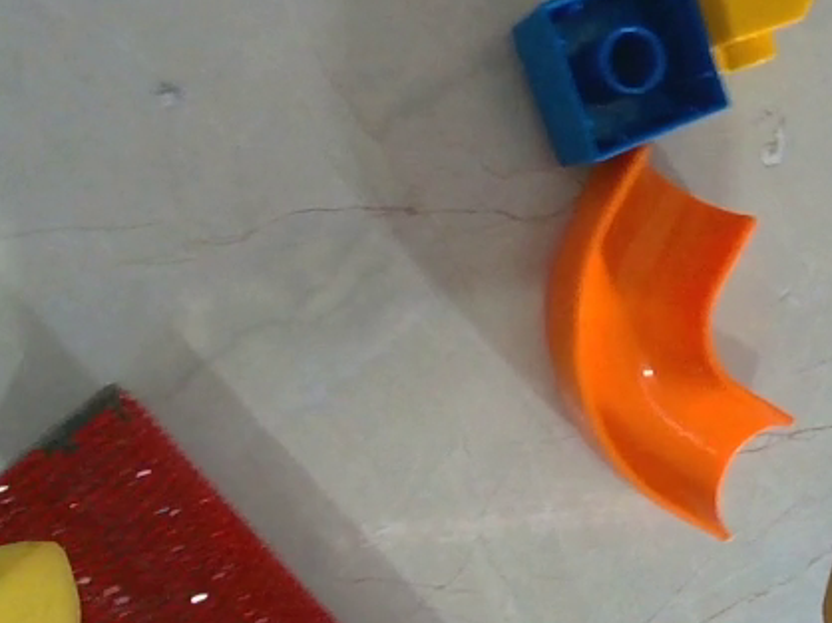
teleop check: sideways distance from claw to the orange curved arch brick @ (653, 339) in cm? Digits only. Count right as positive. 4.5
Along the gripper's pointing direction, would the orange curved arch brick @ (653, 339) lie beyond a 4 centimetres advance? yes
